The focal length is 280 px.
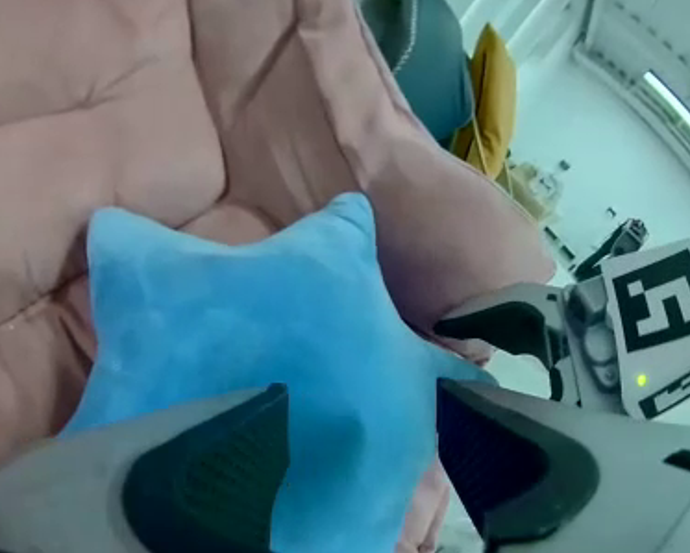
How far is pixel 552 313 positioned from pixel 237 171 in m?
0.329

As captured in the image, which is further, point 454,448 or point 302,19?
point 302,19

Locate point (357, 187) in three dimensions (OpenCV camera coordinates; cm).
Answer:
(1.2, -8.5, 26.1)

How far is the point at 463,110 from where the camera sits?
64.2 centimetres

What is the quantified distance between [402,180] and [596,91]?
5.217 metres

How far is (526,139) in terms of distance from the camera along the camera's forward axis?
12.060 feet

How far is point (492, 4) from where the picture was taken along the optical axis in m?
1.220

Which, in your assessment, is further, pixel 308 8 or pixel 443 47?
pixel 443 47

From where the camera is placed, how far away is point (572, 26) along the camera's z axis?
1.986m

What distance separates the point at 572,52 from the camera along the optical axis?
2.625 metres

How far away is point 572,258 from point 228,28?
17.384 feet

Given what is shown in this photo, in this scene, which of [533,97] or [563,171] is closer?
[533,97]

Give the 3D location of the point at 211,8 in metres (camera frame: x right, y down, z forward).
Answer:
(-0.146, -0.280, 0.205)

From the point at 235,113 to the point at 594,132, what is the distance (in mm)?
5177

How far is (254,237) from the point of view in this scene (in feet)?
0.916

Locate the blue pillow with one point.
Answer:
(289, 346)

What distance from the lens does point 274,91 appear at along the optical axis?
0.837 ft

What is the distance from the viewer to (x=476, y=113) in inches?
27.76
